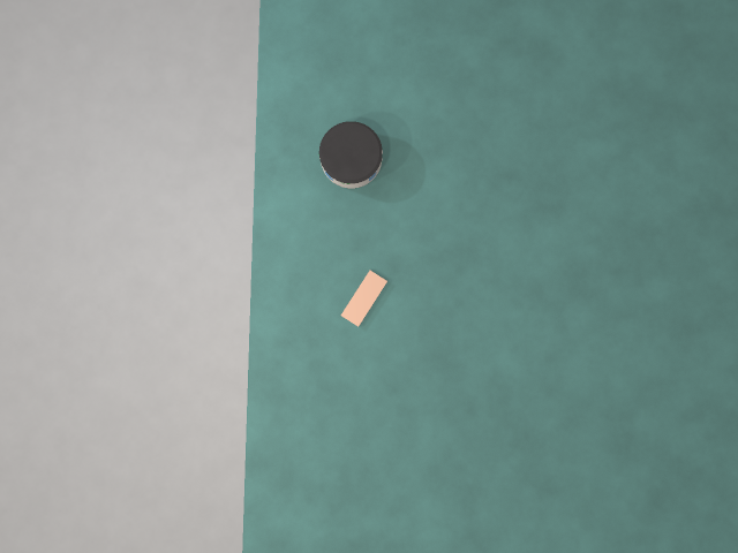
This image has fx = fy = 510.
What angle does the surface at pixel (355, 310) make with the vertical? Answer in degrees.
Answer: ~90 degrees
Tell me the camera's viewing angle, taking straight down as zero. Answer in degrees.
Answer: ~4 degrees
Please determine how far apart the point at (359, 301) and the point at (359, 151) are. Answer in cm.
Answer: ~20.0 cm
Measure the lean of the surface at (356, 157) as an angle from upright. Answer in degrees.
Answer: ~90 degrees
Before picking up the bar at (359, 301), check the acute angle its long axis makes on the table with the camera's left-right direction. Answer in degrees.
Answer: ~57 degrees
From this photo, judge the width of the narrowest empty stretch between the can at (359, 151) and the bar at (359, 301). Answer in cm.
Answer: ~11.6 cm
